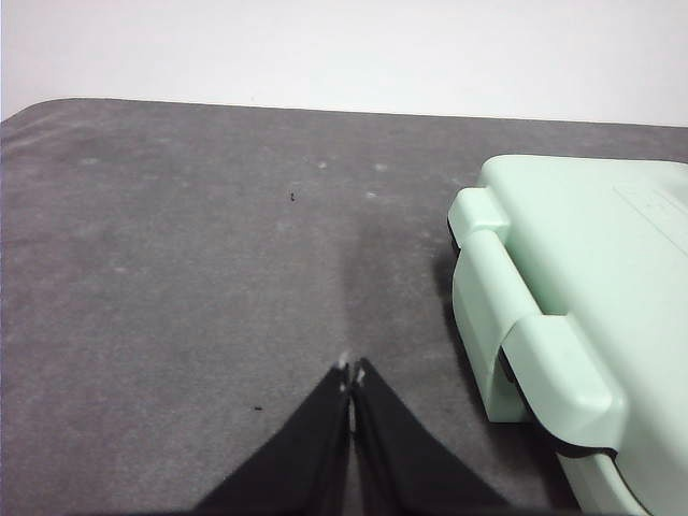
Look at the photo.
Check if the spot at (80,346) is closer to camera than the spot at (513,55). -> Yes.
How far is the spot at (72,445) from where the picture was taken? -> ~23.2 centimetres.
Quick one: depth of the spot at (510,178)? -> ~30.5 centimetres.
